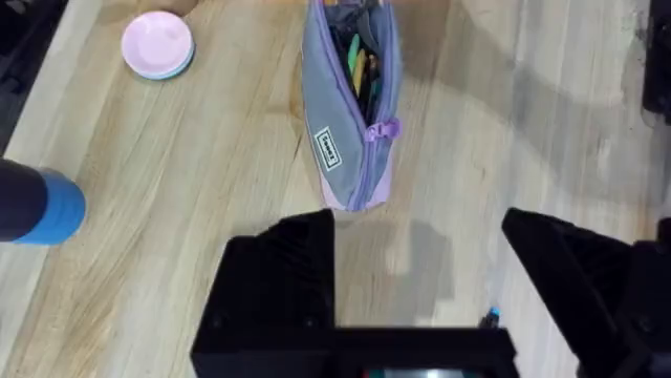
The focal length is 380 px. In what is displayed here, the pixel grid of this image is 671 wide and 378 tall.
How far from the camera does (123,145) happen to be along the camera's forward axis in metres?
0.430

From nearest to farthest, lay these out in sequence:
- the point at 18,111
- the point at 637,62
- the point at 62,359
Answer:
the point at 62,359, the point at 637,62, the point at 18,111

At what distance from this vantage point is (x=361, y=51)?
426 mm

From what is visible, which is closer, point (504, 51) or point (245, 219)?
point (245, 219)

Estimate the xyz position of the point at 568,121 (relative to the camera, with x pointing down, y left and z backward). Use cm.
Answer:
(-8.3, -27.5, -44.4)

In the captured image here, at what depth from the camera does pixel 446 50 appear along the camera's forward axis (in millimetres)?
458

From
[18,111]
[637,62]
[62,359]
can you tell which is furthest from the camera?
[18,111]

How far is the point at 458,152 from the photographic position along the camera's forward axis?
435mm

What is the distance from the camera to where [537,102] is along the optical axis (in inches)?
17.62

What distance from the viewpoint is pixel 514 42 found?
1.515 ft

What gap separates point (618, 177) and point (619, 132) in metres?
0.054

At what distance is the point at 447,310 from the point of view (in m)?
0.402

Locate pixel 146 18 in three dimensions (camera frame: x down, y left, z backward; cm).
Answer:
(-20.2, 21.6, -44.2)

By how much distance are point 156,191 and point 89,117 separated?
12.0 centimetres

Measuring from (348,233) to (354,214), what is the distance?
0.072 feet

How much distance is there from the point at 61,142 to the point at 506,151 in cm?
50.5

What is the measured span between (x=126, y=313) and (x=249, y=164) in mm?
200

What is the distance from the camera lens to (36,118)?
1.428 ft

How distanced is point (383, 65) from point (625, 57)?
0.320 meters

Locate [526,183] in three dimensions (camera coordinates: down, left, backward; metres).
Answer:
(-0.011, -0.219, -0.430)

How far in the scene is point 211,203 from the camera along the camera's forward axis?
1.376ft

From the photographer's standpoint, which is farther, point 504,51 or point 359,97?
point 504,51

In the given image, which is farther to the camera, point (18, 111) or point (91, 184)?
point (18, 111)
